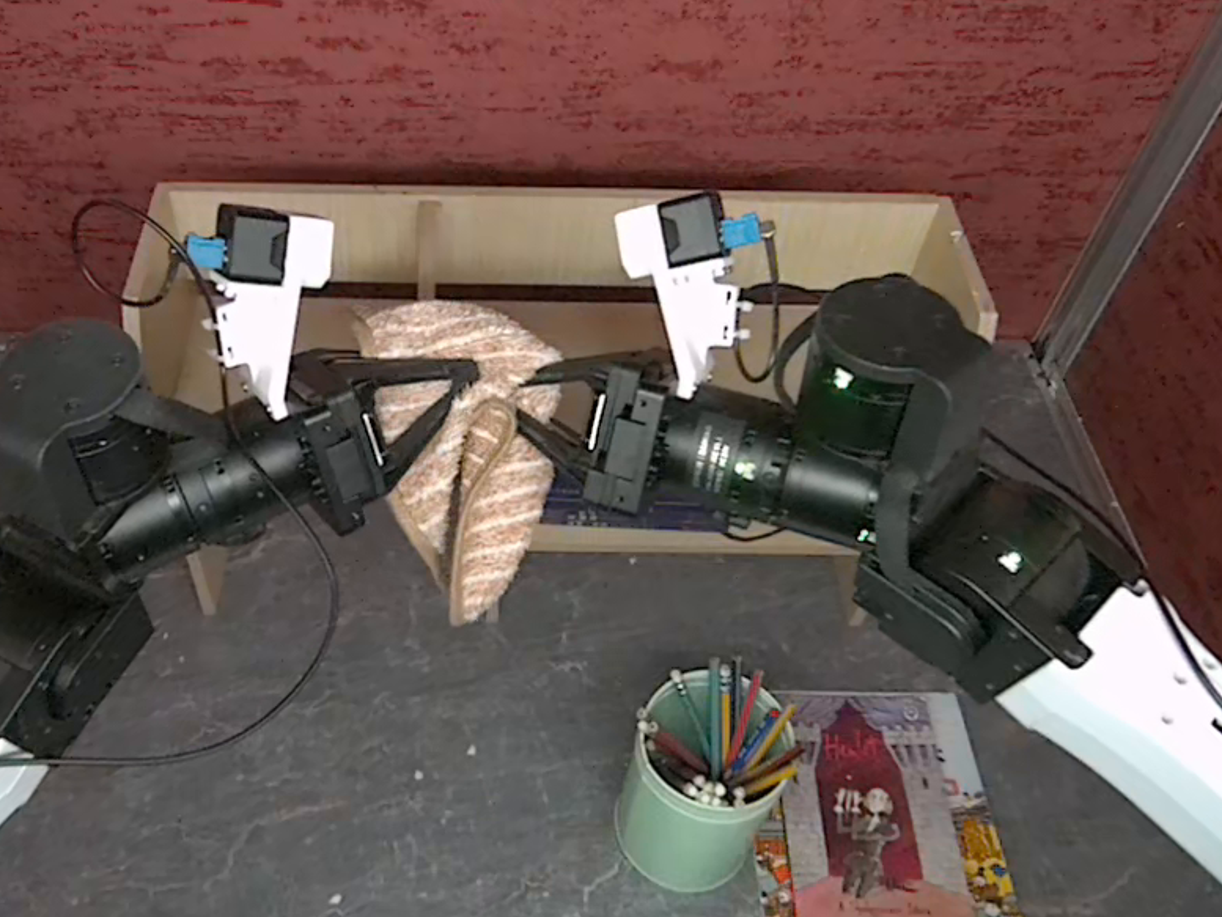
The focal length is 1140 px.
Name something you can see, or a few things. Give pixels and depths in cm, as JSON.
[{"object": "bundle of coloured pencils", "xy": [727, 752], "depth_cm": 82.5}, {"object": "mint green pencil cup", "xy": [710, 752], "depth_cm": 82.9}]
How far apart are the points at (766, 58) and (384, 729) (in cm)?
66.9
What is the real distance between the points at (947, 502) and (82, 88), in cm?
84.2
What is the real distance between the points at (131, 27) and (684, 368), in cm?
69.0
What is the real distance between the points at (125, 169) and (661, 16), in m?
0.520
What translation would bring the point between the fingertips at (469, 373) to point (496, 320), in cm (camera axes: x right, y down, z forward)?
1.3, -2.6, -0.7
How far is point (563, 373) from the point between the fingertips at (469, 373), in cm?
5.0
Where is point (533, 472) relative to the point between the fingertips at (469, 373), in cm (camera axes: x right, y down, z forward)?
3.2, 5.0, -0.3
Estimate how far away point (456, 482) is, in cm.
56.1
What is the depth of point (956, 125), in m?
1.064
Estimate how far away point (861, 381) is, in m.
0.445
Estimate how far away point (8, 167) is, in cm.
110.2
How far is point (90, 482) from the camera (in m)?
0.453
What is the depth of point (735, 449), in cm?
51.4
